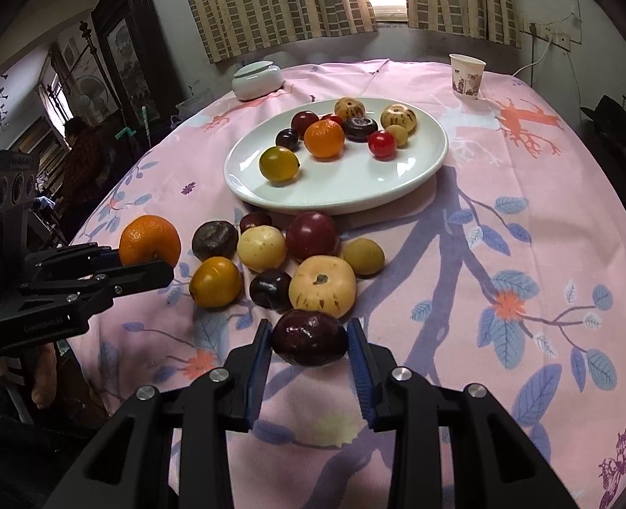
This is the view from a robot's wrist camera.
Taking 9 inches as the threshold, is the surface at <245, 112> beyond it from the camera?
yes
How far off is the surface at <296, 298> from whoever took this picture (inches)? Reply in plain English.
The estimated depth of the surface at <296, 298> from the camera is 6.3 inches.
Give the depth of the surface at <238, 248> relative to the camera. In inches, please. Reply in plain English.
The surface at <238, 248> has a depth from the camera of 7.5 inches.
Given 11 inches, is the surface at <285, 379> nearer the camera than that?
yes
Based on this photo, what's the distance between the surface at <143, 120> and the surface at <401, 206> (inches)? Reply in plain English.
The Euclidean distance from the surface at <143, 120> to the surface at <401, 206> measures 76.7 inches.
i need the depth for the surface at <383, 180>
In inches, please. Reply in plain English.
From the lens, the surface at <383, 180> is about 9.4 inches away.
